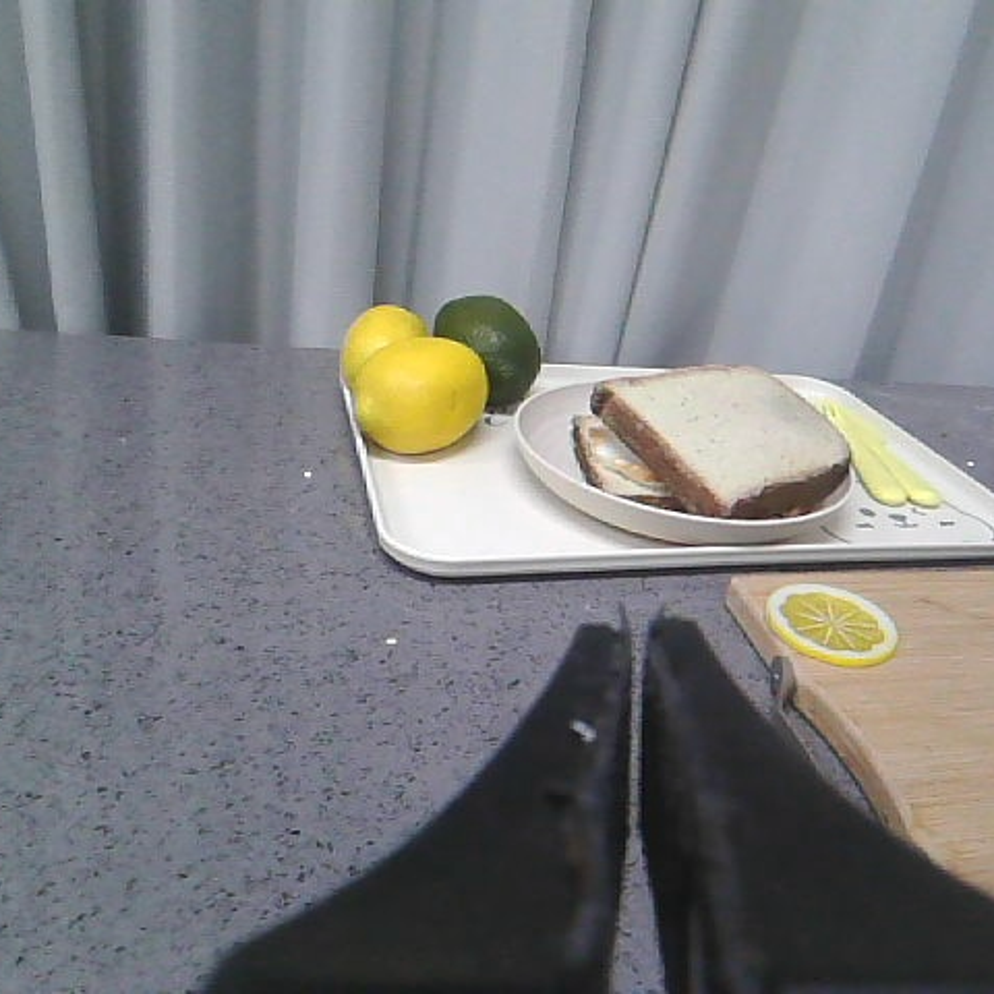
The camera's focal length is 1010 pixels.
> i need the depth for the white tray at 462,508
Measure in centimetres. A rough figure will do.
About 53 centimetres from the camera.
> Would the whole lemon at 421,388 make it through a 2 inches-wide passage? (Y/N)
N
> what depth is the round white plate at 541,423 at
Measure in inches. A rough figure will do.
It's 24 inches away.
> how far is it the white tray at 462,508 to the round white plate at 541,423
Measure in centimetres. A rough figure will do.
Just about 10 centimetres.
